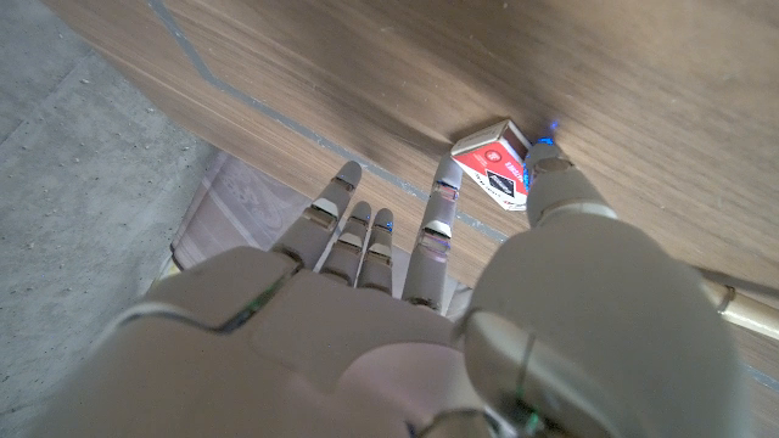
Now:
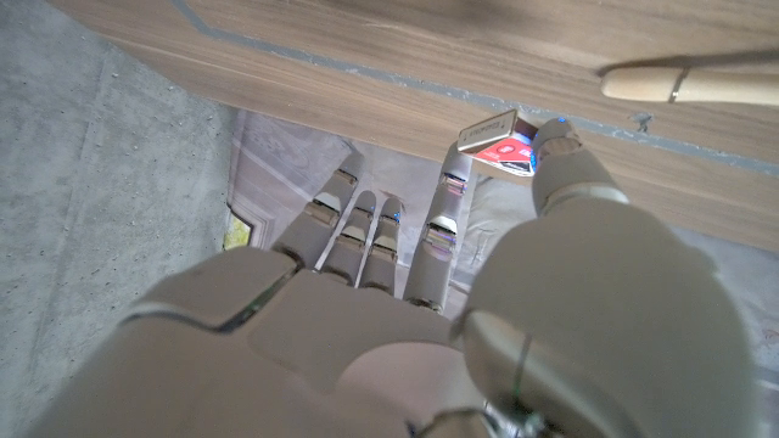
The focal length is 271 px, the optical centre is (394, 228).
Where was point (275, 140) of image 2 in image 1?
[252, 192]
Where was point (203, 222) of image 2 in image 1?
[133, 256]
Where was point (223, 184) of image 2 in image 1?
[175, 219]
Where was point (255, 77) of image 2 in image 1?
[249, 132]
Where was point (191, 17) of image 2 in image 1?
[196, 62]
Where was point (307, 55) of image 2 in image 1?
[316, 136]
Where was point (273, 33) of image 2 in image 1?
[285, 106]
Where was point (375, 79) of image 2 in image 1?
[383, 179]
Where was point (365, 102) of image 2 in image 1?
[363, 192]
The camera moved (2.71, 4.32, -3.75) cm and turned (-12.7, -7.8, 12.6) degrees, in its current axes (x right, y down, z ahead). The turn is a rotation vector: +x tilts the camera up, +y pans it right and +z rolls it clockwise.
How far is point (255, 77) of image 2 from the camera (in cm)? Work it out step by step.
In image 1: (249, 132)
Lens distortion: small, but non-square pixels can throw off triangulation
Estimated depth ~ 35.8 cm
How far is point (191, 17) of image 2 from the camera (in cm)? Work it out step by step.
In image 1: (196, 62)
Lens distortion: small, but non-square pixels can throw off triangulation
Estimated depth ~ 25.9 cm
